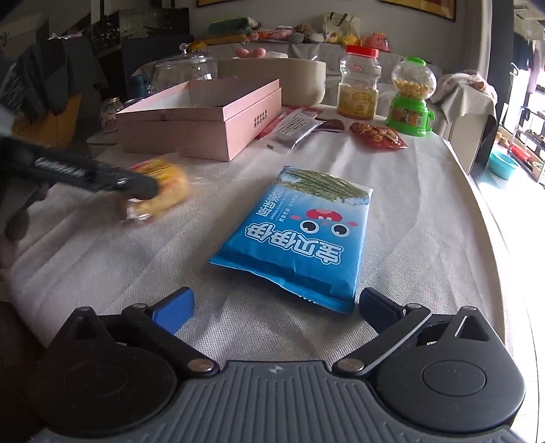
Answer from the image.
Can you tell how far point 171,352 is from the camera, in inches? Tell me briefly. About 2.3 inches.
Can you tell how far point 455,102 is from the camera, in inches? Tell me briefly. About 42.3 inches.
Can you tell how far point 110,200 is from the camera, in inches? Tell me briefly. About 9.3 inches.
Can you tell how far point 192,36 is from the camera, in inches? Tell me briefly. About 80.3 inches.
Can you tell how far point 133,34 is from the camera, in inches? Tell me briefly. About 57.9 inches.
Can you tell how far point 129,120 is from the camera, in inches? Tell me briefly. About 11.7 inches.
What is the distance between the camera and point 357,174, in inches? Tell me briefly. Roughly 10.7 inches.
